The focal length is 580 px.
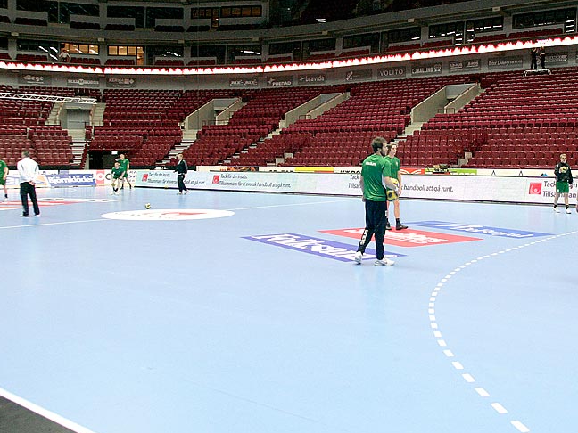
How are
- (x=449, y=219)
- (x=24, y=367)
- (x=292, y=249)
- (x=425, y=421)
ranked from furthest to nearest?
(x=449, y=219)
(x=292, y=249)
(x=24, y=367)
(x=425, y=421)

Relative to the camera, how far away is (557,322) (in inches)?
199

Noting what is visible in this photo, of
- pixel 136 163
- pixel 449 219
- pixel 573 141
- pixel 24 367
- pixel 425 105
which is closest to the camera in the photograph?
pixel 24 367

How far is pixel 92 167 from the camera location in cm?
3808

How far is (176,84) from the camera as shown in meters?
44.7

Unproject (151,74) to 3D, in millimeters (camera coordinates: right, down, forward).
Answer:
(-9687, -10467, 43771)

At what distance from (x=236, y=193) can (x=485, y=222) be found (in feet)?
46.1

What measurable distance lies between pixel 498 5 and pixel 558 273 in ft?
83.5

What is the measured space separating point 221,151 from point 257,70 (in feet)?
29.2

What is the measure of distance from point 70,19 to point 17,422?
140ft

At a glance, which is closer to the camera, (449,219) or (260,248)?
(260,248)

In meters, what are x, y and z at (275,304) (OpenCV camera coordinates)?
(-0.10, 0.89, 6.09)

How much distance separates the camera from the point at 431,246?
388 inches

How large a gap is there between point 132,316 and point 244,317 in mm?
1036

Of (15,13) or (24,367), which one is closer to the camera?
(24,367)

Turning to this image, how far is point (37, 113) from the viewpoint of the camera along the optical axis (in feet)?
130

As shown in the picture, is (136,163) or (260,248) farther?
(136,163)

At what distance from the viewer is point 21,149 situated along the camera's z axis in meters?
34.7

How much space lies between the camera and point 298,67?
3828cm

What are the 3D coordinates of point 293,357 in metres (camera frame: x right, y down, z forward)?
(0.07, 1.05, 4.44)

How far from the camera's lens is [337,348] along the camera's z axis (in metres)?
4.61

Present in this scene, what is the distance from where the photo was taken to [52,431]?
3390 mm

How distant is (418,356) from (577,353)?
48.5 inches
